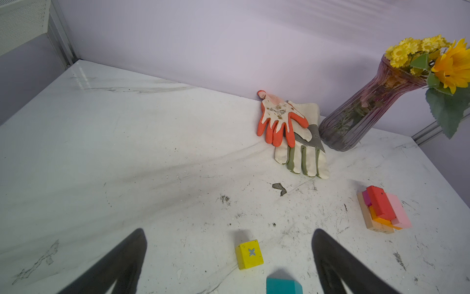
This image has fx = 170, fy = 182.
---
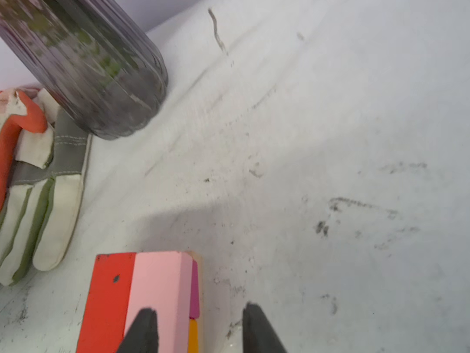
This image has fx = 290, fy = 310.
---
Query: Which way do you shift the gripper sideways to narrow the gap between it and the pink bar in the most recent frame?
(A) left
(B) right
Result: A
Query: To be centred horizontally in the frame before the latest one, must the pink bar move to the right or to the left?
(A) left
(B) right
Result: A
